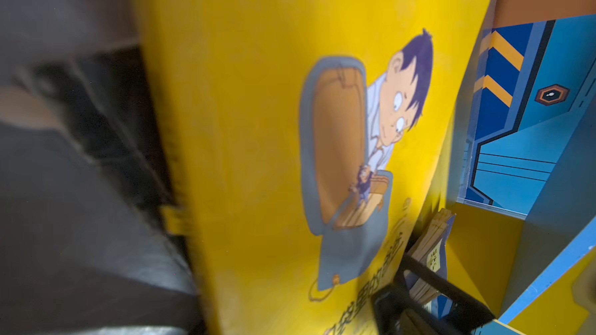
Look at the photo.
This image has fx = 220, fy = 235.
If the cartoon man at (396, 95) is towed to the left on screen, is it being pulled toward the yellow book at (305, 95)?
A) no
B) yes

B

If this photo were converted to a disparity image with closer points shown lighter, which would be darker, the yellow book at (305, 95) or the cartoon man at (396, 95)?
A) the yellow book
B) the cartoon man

B

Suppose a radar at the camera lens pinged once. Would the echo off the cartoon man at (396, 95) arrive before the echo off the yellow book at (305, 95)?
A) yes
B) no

B

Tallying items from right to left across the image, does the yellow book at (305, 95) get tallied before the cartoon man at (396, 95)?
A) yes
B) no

B

